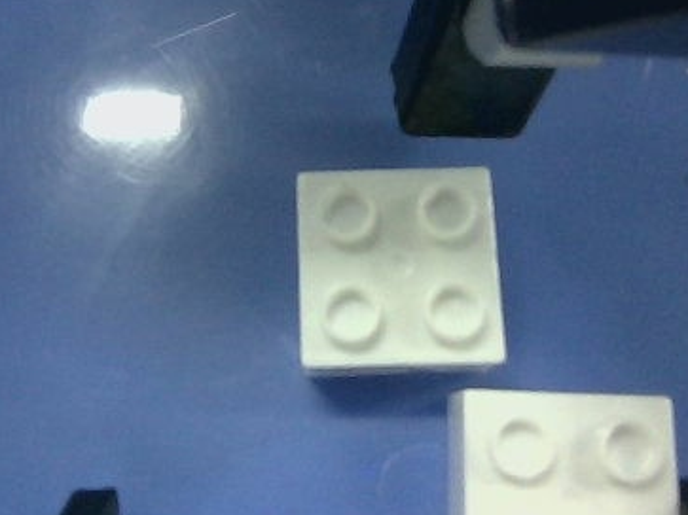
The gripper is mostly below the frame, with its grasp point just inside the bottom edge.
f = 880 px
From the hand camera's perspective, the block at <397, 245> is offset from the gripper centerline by 5 cm up.
